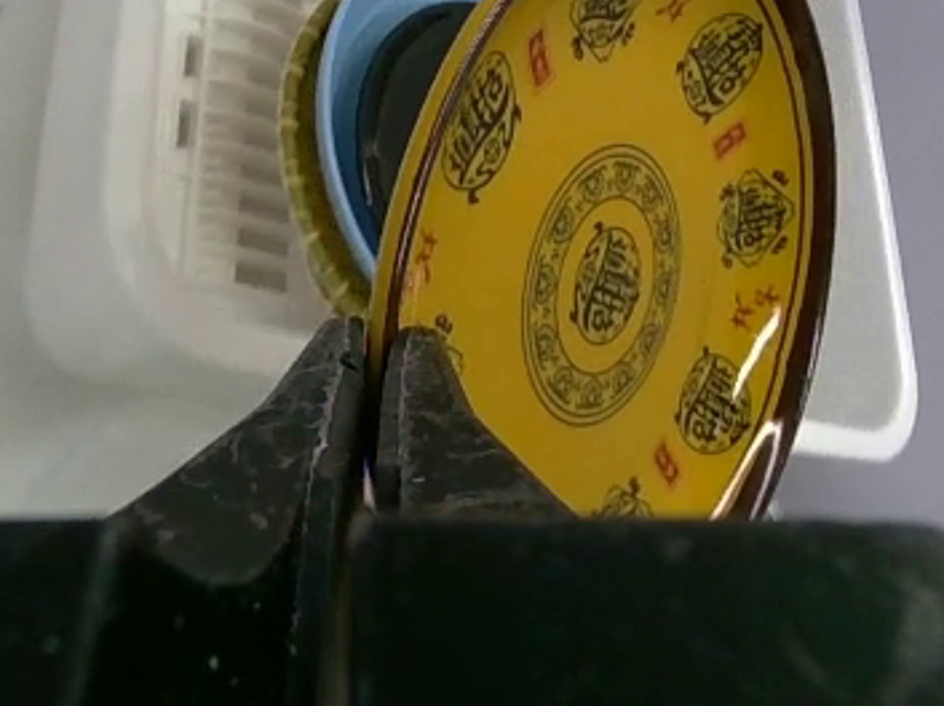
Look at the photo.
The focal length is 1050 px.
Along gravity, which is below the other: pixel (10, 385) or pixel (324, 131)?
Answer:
Pixel (10, 385).
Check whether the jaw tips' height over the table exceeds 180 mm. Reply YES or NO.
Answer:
YES.
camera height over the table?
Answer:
About 394 mm.
